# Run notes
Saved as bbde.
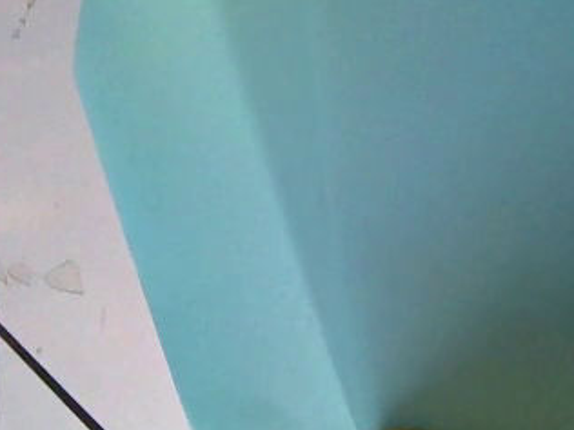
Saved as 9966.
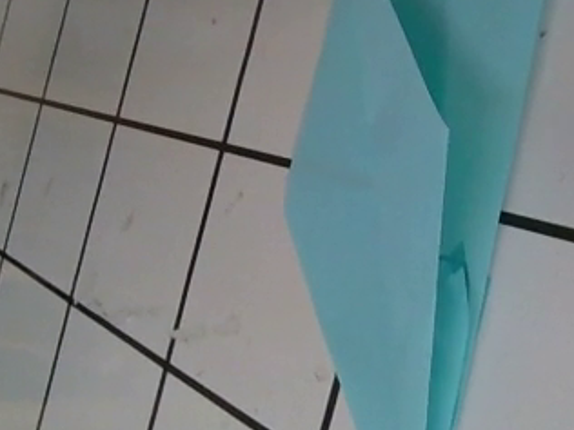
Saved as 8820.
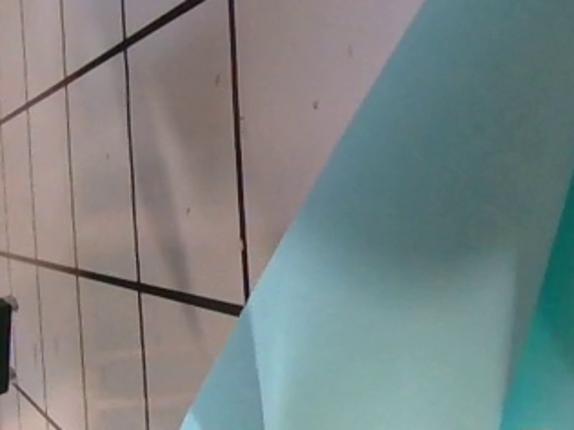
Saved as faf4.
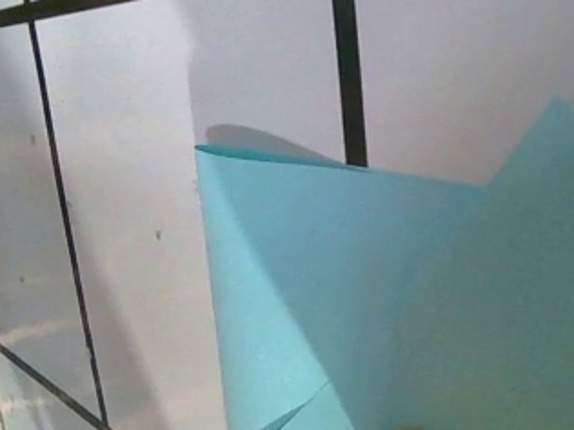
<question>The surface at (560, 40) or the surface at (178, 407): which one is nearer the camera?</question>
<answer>It's the surface at (560, 40).</answer>
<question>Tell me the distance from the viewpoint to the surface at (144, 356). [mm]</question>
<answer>Depth: 153 millimeters.</answer>
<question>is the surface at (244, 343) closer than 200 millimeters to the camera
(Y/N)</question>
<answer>Y.</answer>
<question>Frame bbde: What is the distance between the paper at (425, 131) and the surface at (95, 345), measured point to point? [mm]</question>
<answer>approx 95 millimeters</answer>
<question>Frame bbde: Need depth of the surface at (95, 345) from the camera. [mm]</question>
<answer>The camera is 148 millimeters from the surface at (95, 345).</answer>
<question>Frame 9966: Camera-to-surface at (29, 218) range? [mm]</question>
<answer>Roughly 454 millimeters.</answer>
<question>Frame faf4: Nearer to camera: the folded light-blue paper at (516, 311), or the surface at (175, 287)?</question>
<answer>The folded light-blue paper at (516, 311), by the look of it.</answer>
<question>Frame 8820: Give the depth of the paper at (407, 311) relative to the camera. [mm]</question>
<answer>That's 88 millimeters.</answer>
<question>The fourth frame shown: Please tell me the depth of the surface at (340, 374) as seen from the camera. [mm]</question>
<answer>The camera is 97 millimeters from the surface at (340, 374).</answer>
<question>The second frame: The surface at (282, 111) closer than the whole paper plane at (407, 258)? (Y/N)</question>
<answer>N.</answer>
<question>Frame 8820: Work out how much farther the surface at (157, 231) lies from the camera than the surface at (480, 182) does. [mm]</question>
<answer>Looks like 202 millimeters.</answer>
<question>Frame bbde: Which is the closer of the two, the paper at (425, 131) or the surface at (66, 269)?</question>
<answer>It looks like the paper at (425, 131) is nearer.</answer>
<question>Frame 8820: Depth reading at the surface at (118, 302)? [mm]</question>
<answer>About 330 millimeters from the camera.</answer>
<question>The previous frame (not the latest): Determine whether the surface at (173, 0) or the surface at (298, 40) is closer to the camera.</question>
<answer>That would be the surface at (298, 40).</answer>
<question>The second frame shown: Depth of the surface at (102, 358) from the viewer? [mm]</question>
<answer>367 millimeters or so.</answer>
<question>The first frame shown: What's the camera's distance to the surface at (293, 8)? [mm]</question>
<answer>About 90 millimeters.</answer>
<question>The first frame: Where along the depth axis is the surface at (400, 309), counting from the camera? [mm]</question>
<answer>Roughly 86 millimeters.</answer>
